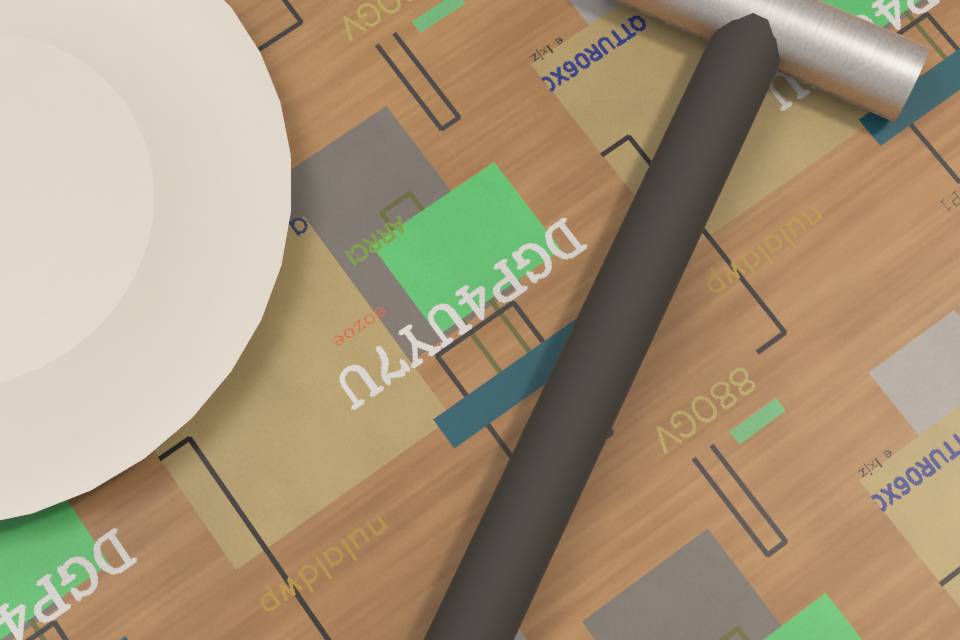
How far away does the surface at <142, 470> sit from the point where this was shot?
533 mm or so.
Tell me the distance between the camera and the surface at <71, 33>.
The camera is 566 mm from the surface at <71, 33>.
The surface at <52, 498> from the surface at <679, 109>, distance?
I get 236 mm.
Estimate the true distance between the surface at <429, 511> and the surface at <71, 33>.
It comes to 204 mm.
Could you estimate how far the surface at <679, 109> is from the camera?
That's 547 mm.
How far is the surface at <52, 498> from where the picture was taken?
Roughly 516 mm.
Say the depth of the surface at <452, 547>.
The camera is 528 mm from the surface at <452, 547>.
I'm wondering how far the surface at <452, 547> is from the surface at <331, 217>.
Roughly 118 mm.
